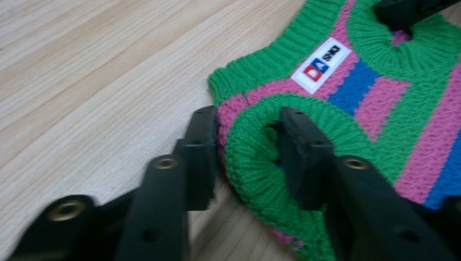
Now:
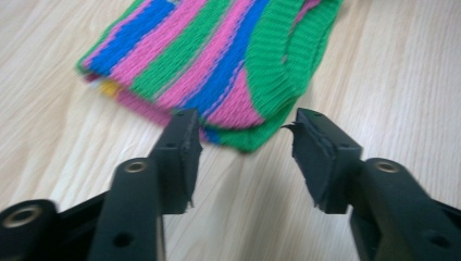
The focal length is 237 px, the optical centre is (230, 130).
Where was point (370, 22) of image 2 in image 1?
out of view
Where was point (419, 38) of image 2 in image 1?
out of view
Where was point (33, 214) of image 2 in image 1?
on the gripper
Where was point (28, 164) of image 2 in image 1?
out of view
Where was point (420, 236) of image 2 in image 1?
on the gripper
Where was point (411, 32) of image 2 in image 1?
out of view
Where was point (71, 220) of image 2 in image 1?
on the gripper
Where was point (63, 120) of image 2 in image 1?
out of view
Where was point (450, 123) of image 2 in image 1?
out of view
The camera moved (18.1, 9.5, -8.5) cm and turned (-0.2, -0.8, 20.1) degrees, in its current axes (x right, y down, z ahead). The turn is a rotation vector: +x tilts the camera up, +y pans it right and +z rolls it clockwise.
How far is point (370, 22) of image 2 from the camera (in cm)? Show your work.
In image 1: out of view, so can't triangulate
Depth by eye ≈ 16.8 cm
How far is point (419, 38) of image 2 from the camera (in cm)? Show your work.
In image 1: out of view, so can't triangulate
Depth by eye ≈ 16.0 cm
